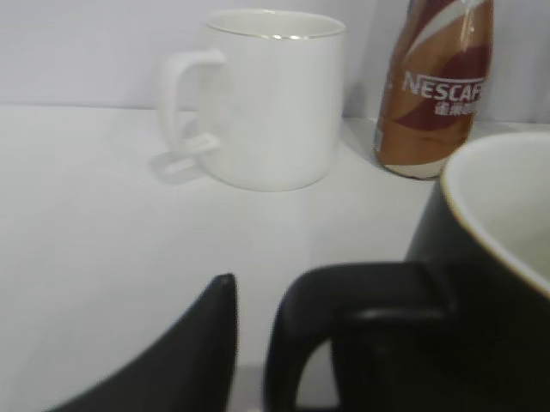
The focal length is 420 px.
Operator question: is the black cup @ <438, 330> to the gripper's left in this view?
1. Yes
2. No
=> 2.
